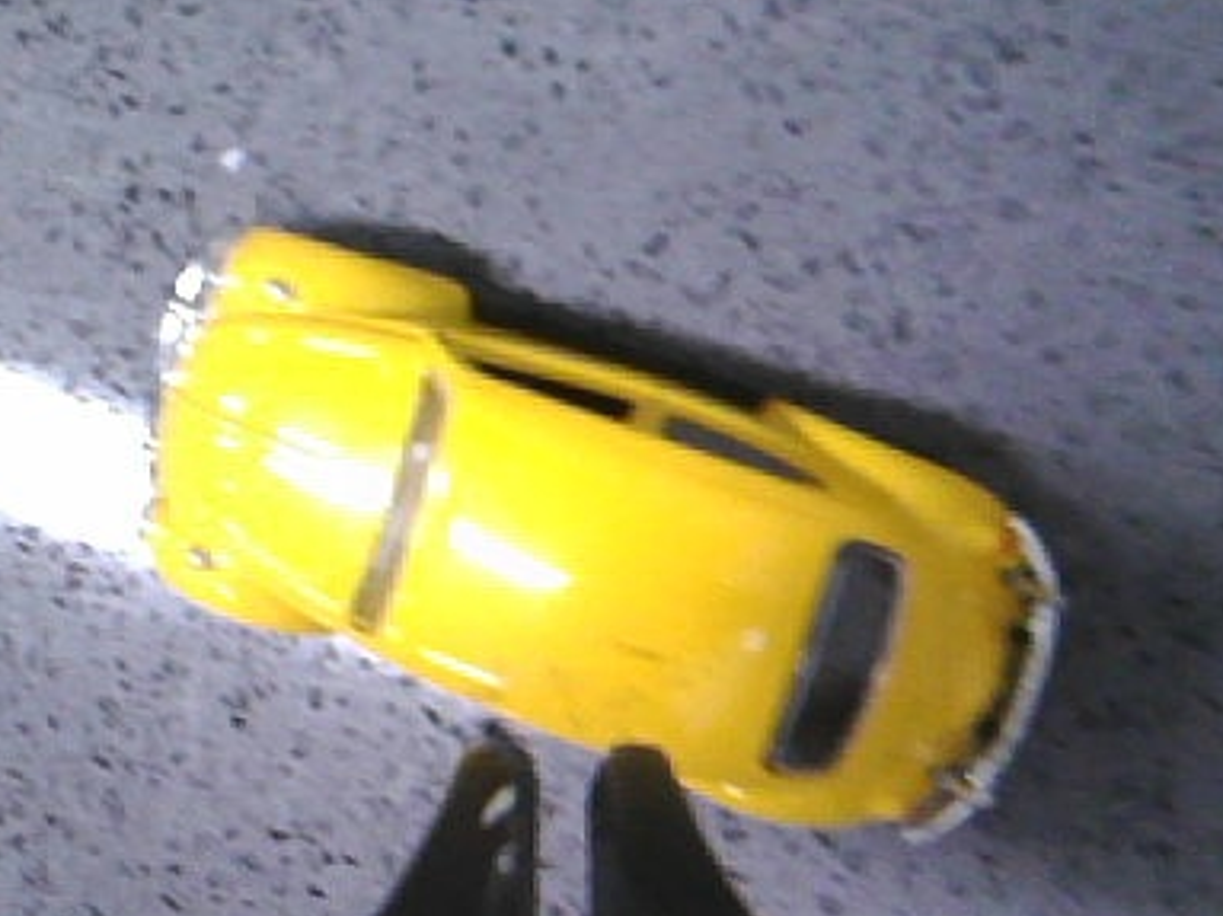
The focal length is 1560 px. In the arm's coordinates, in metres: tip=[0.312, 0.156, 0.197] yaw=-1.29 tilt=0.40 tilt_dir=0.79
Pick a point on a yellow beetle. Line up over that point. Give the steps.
Yellow beetle: at (614, 553)
Where the gripper would land: (644, 729)
Gap right in the image ≈ -0.003 m
Gap up in the image ≈ 0.019 m
Image right, in the arm's axes = (cos(yaw), sin(yaw)) = (cos(-1.29), sin(-1.29)) = (0.277, -0.961)
Image up, in the arm's axes = (-sin(yaw), cos(yaw)) = (0.961, 0.277)
Move = gap right × image right + gap up × image up = -0.003 × (0.277, -0.961) + 0.019 × (0.961, 0.277) = (0.017, 0.008) m
Target = tip + move = (0.312, 0.156) + (0.017, 0.008) = (0.329, 0.164) m
Length of the move = √(0.017² + 0.008²) = 0.019 m
Lined up to begin with (within 0.02 m)? 0.019 < 0.02, so yes
